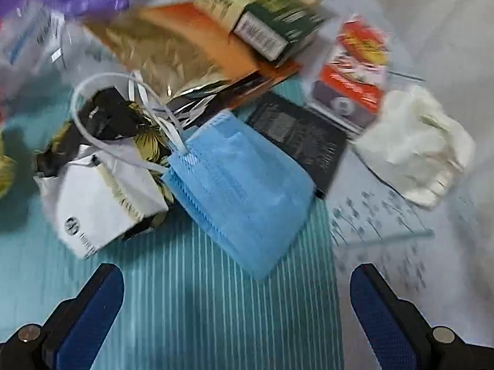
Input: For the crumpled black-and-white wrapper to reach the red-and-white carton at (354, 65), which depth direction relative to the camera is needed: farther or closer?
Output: Farther.
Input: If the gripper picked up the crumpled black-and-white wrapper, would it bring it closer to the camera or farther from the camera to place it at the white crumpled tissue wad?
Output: Farther.
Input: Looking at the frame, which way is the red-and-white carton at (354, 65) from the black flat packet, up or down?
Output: Up.
